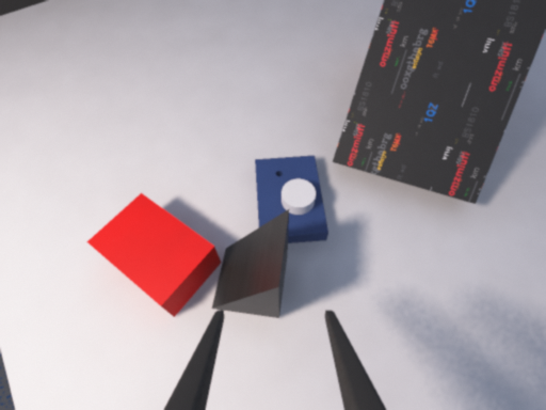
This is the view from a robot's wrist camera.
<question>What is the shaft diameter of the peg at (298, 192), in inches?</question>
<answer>Approx. 1.2 inches</answer>
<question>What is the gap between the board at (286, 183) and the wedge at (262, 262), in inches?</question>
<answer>Approx. 0.3 inches</answer>
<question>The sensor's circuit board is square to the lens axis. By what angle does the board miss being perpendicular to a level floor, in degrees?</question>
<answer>Approx. 59°</answer>
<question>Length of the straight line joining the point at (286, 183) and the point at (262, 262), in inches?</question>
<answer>Approx. 3.7 inches</answer>
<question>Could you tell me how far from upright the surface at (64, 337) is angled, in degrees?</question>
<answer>Approx. 90°</answer>
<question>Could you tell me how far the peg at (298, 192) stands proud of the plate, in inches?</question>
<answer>Approx. 0.5 inches</answer>
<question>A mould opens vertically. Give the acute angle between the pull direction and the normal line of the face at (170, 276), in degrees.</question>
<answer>Approx. 0°</answer>
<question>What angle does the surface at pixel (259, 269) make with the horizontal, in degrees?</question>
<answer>Approx. 56°</answer>
